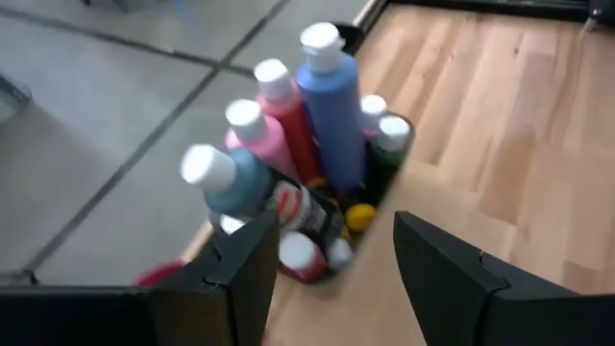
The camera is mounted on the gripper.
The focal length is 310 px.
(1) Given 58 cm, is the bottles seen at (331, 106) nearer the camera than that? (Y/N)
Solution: Y
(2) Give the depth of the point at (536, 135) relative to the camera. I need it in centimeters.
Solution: 37.5
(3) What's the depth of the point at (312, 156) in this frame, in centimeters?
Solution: 30.9
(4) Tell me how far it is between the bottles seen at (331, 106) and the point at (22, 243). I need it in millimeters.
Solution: 1963
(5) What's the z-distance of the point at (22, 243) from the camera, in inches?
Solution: 60.0
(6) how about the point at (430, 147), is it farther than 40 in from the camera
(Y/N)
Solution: N
